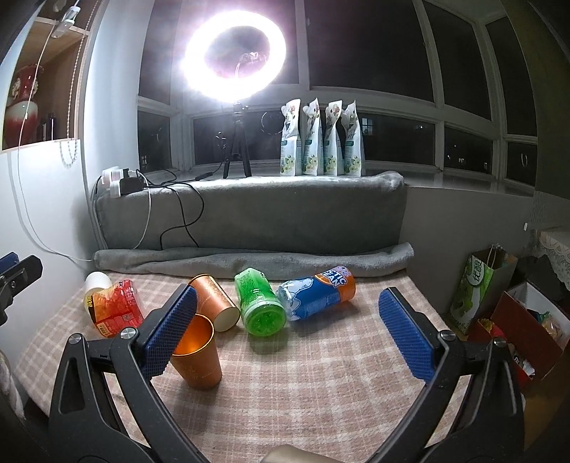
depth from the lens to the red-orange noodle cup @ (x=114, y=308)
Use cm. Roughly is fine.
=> It's about 24 cm away.
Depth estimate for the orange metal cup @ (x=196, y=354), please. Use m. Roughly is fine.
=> About 0.18 m from the camera.
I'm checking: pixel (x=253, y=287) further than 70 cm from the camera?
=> no
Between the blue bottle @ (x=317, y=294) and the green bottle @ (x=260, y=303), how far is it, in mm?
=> Around 89 mm, point to point.
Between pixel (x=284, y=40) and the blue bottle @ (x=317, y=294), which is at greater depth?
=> I'd go with pixel (x=284, y=40).
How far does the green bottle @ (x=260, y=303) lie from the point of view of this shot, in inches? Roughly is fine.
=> Approximately 11 in.
